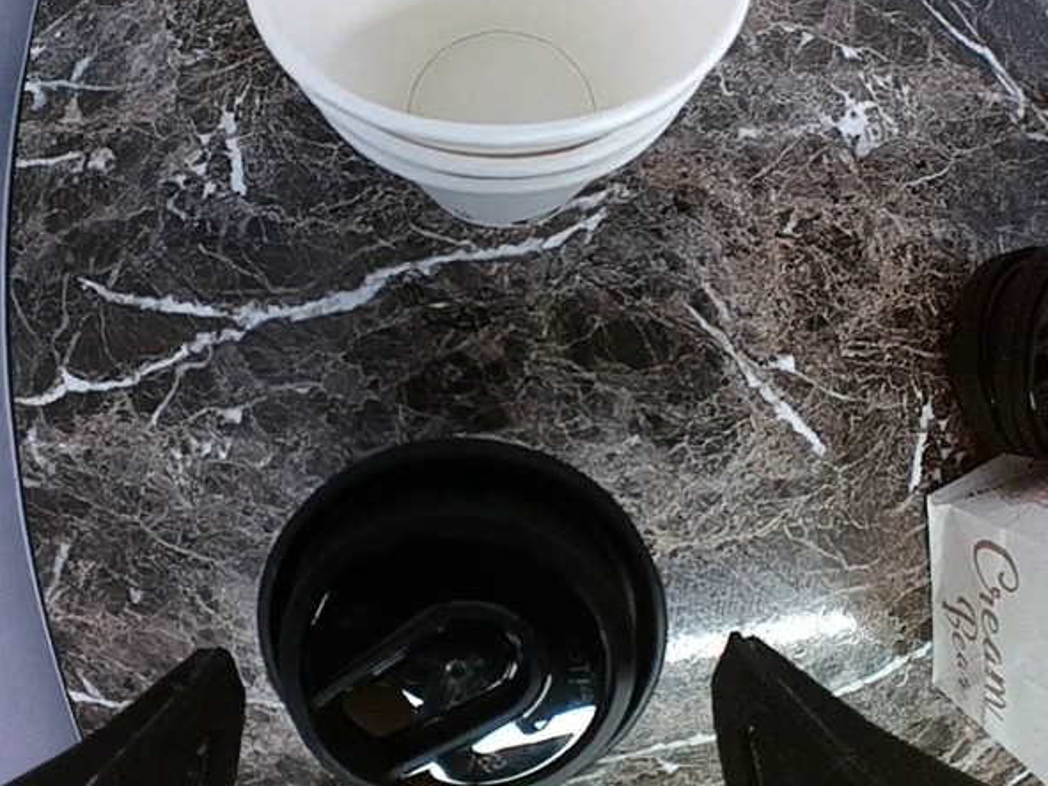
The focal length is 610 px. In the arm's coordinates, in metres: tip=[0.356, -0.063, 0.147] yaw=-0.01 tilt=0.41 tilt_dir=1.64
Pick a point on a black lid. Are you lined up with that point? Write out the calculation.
Black lid: pixel (463, 618)
Where the gripper would land: (482, 644)
Gap right in the picture ≈ -0.003 m
Gap up in the picture ≈ 0.006 m
Picture right, in the arm's axes = (cos(yaw), sin(yaw)) = (cos(-0.01), sin(-0.01)) = (1.000, -0.010)
Picture up, in the arm's axes = (-sin(yaw), cos(yaw)) = (0.010, 1.000)
Move = gap right * picture right + gap up * picture up = -0.003 * (1.000, -0.010) + 0.006 * (0.010, 1.000) = (-0.003, 0.006) m
Goal = tip + move = (0.356, -0.063) + (-0.003, 0.006) = (0.353, -0.057) m
Distance to move = sqrt((-0.003)^2 + 0.006^2) = 0.007 m
Lined up (within 0.02 m)? 0.007 < 0.02, so yes
